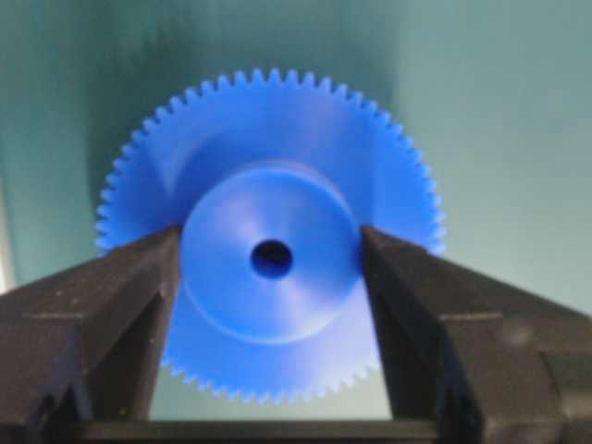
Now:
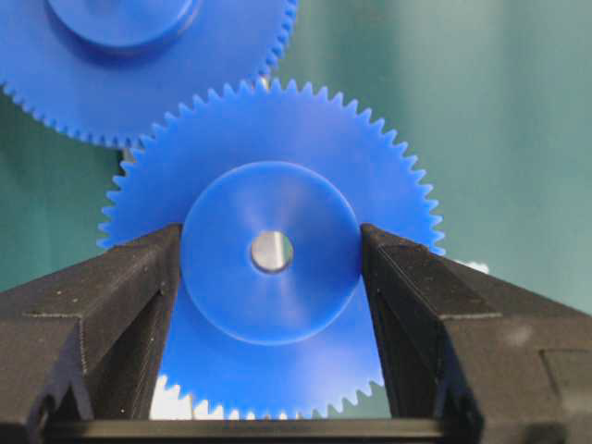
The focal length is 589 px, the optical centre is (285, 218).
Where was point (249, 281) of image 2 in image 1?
moved
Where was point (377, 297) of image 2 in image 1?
on the gripper
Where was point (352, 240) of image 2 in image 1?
moved
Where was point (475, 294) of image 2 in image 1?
on the gripper
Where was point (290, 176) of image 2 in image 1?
moved
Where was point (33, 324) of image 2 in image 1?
on the gripper
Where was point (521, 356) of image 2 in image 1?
on the gripper
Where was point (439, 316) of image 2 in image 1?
on the gripper
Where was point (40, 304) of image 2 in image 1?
on the gripper
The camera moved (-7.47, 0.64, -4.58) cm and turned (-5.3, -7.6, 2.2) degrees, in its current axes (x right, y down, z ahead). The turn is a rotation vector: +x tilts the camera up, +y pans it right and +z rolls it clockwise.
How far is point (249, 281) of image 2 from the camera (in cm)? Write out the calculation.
Same point in image 1: it moved, so can't triangulate
Depth by eye ≈ 15.3 cm
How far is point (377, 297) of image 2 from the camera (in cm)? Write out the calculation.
Same point in image 1: it moves with the camera, so can't triangulate
Depth by eye ≈ 13.3 cm
